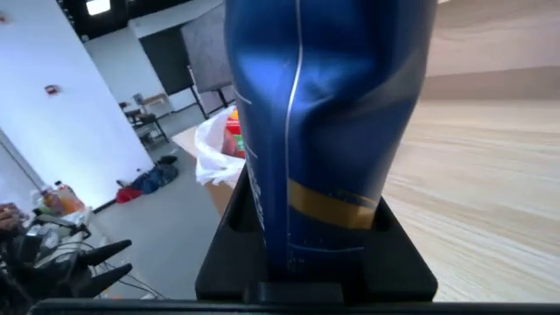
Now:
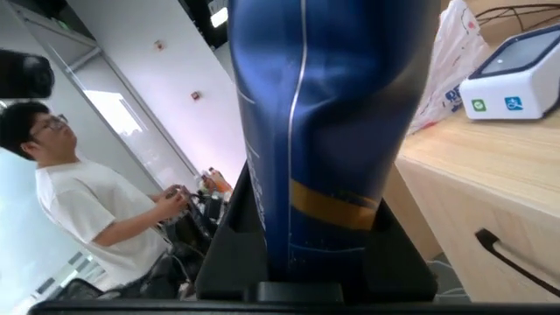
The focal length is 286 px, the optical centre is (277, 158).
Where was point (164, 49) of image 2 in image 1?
[9, 24]
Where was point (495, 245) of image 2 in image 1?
hidden
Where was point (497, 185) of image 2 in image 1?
hidden
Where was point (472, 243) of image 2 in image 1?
hidden
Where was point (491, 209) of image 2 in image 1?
hidden
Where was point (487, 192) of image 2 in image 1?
hidden
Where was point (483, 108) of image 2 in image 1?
hidden
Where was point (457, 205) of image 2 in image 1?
hidden
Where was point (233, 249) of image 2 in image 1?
on the gripper
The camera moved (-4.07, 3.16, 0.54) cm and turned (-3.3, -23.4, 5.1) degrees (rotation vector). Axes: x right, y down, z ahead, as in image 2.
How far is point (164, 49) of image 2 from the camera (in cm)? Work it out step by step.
Same point in image 1: (9, 24)
Lens distortion: small
Corrected for the turn = (9, 24) rotated by (3.3, 23.4, -5.1) degrees = (163, 52)
Disparity in y = 52 − 49 = 3 px, too small to triangulate
Estimated depth ≈ 367.2 cm
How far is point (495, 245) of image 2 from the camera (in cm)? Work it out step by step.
Same point in image 1: hidden, so can't triangulate
Estimated depth ≈ 31.6 cm
